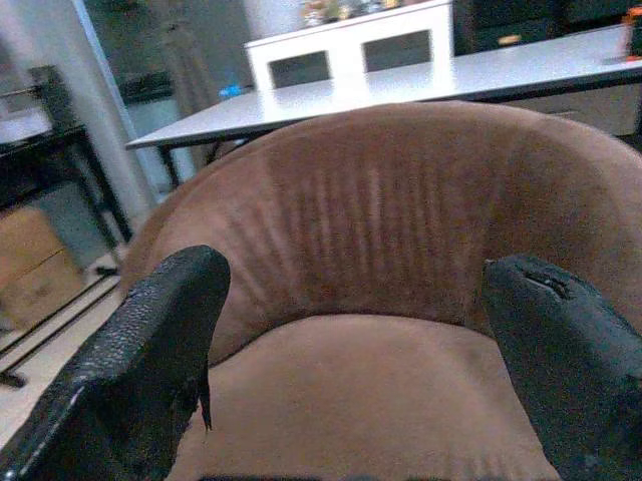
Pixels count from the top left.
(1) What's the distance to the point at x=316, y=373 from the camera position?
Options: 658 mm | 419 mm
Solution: 658 mm
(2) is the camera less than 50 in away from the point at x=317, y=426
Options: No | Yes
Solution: Yes
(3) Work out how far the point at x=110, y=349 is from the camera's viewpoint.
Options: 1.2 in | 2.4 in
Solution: 2.4 in
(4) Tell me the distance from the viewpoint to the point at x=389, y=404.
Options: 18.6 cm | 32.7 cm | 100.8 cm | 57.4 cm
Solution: 57.4 cm
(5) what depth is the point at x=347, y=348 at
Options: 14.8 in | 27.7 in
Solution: 27.7 in
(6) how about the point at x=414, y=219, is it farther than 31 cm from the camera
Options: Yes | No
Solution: Yes
